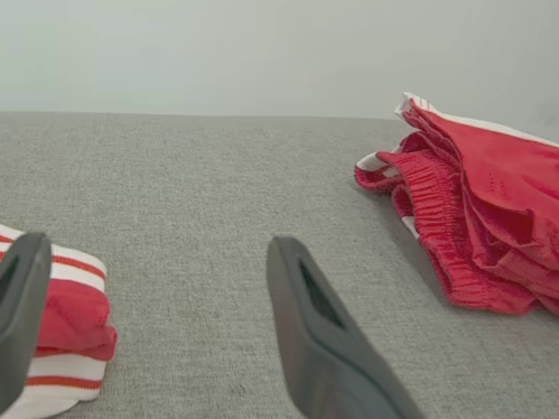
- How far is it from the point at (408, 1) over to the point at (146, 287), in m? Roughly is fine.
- 0.54 metres
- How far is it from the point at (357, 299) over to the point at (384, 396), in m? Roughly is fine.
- 0.20 metres
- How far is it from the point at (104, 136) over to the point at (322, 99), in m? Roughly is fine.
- 0.38 metres
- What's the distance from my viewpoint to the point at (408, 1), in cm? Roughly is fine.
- About 67 centimetres from the camera.
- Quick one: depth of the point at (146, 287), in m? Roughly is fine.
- About 0.25 metres.
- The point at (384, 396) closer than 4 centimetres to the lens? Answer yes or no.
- no
